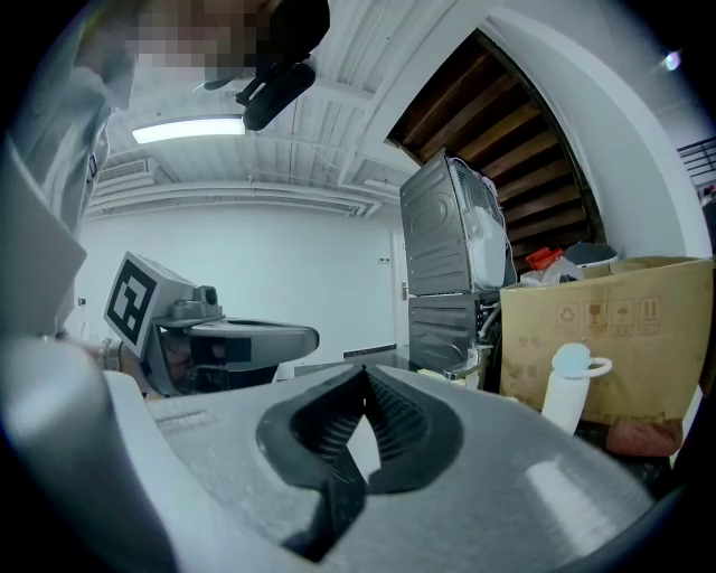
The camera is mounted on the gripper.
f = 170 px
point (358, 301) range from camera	2612 mm.
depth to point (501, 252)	780 mm.
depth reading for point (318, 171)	2089 mm.
